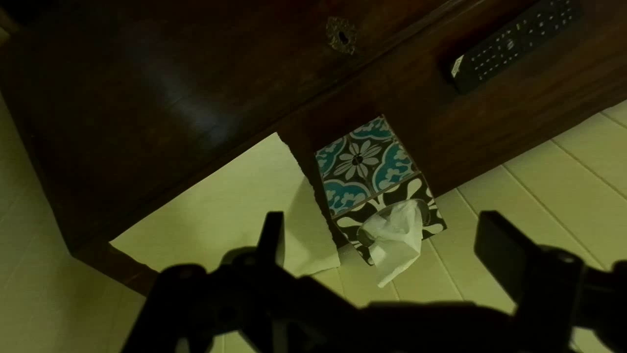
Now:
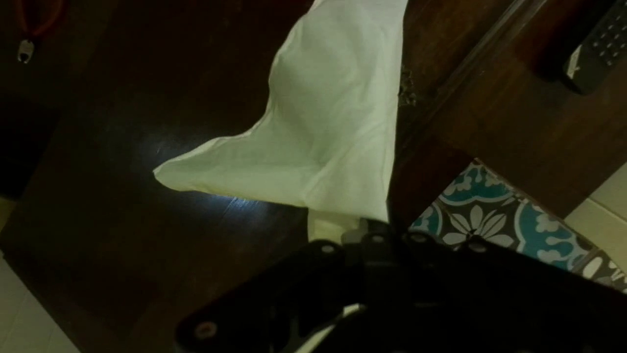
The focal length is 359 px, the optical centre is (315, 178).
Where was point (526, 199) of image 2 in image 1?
[397, 141]
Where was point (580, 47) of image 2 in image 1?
[462, 56]
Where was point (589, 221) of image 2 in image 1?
[450, 203]
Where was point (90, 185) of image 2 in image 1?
[93, 33]
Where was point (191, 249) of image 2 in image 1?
[157, 107]
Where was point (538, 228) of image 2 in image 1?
[395, 157]
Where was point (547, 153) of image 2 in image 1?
[434, 136]
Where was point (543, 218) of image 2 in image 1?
[400, 152]
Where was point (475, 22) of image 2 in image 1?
[408, 14]
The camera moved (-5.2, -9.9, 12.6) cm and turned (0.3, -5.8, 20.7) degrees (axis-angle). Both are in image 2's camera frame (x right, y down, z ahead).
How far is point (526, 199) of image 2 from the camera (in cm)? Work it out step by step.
Same point in image 1: (397, 141)
Lens distortion: small
Without the rotation = (397, 141) rotated by (-0.3, 5.8, -20.7) degrees = (417, 108)
Parallax in x = 417 - 526 = -109 px
Pixels from centre = 417 - 315 = 102 px
Depth = (focal length * move right - pixels from centre * move ahead) / parallax = (359 * (-5.2) - 102 * 12.6) / (-109) = (-1866.8 - 1285.2) / (-109) = -3152 / (-109) = 28.9 cm
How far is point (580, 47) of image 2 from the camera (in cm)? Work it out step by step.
Same point in image 1: (462, 56)
Lens distortion: small
Without the rotation = (462, 56) rotated by (-0.3, 5.8, -20.7) degrees = (450, 1)
Parallax in x = 450 - 580 = -130 px
Pixels from centre = 450 - 315 = 135 px
Depth = (focal length * move right - pixels from centre * move ahead) / parallax = (359 * (-5.2) - 135 * 12.6) / (-130) = (-1866.8 - 1701) / (-130) = -3567.8 / (-130) = 27.4 cm
